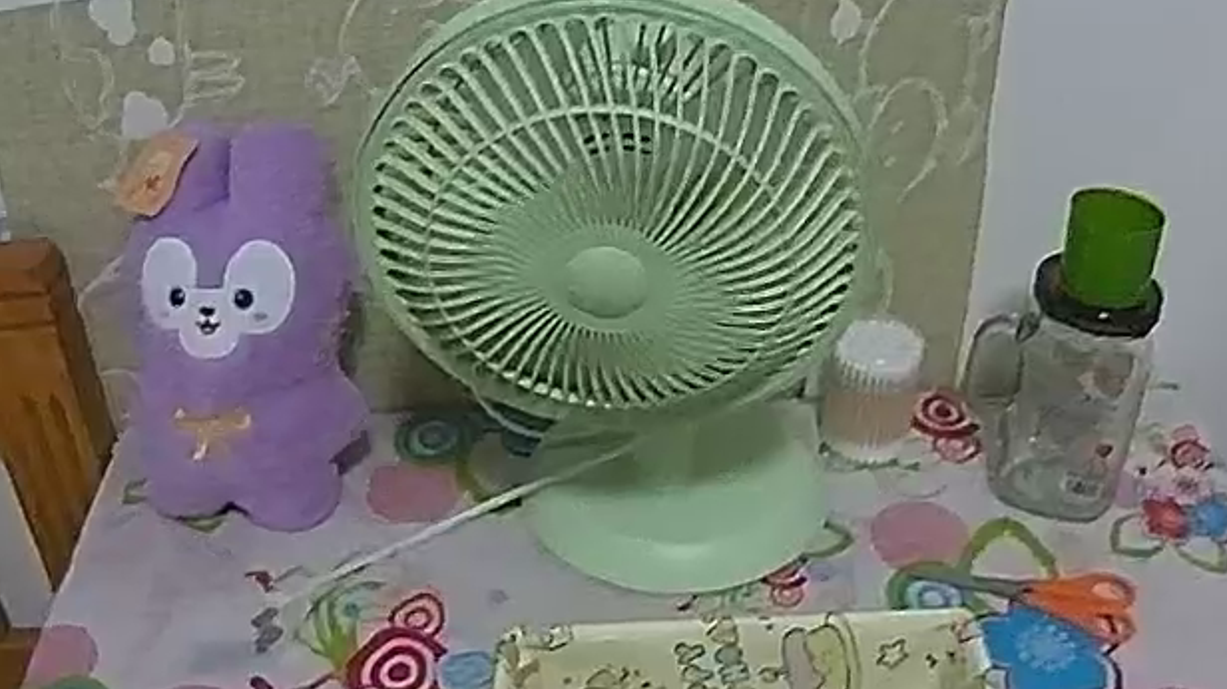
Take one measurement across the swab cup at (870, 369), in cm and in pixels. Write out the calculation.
Actual span ≈ 8.9 cm
Opposite edges: (858, 463), (877, 317)
Apparent span = √((877 − 858)² + (463 − 317)²) = 147 px
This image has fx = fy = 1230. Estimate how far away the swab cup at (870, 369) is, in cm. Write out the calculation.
Depth = focal length × actual span ÷ apparent span = 1230 × 8.9 ÷ 147 = 74.5 cm
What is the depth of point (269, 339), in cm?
64.4
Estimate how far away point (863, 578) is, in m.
0.64
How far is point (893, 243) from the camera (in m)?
0.73
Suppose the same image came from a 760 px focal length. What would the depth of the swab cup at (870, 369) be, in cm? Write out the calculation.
Depth = focal length × actual span ÷ apparent span = 760 × 8.9 ÷ 147 = 46.0 cm
